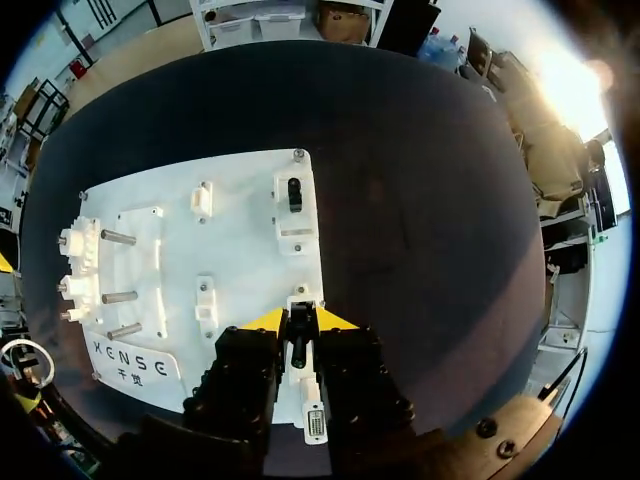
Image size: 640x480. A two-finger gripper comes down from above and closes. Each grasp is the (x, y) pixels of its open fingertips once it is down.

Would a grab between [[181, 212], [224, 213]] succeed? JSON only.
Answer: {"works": true}

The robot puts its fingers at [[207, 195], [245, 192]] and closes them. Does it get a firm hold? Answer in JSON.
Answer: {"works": false, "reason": "finger_hits_object"}

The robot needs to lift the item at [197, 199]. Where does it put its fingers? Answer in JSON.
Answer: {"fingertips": [[186, 200], [222, 197]]}

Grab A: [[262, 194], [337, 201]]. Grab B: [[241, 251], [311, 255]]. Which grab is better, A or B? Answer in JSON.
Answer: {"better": "A", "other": "slips"}

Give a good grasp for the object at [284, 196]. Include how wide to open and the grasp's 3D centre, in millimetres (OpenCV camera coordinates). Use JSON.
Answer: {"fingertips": [[271, 210], [326, 206]], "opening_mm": 38, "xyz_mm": [-6, -18, 146]}

